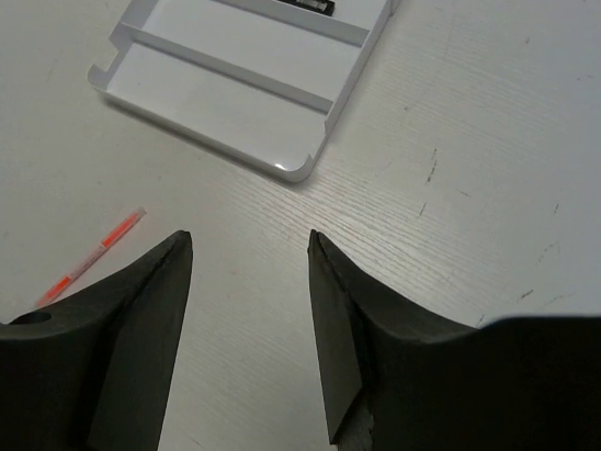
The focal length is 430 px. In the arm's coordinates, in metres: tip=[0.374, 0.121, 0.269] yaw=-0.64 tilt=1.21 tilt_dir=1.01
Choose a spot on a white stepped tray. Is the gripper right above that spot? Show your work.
White stepped tray: pixel (247, 72)
Where the gripper would land: (317, 298)
Error right in the image ≈ -0.063 m
Error up in the image ≈ 0.224 m
Image right, in the arm's axes = (cos(yaw), sin(yaw)) = (cos(-0.64), sin(-0.64)) = (0.802, -0.597)
Image up, in the arm's axes = (-sin(yaw), cos(yaw)) = (0.597, 0.802)
Move = error right * image right + error up * image up = -0.063 * (0.802, -0.597) + 0.224 * (0.597, 0.802) = (0.083, 0.217) m
New position = tip + move = (0.374, 0.121) + (0.083, 0.217) = (0.457, 0.338) m
Length of the move = sqrt(0.083^2 + 0.217^2) = 0.232 m
Lined up (within 0.02 m)? 0.232 >= 0.02, so no
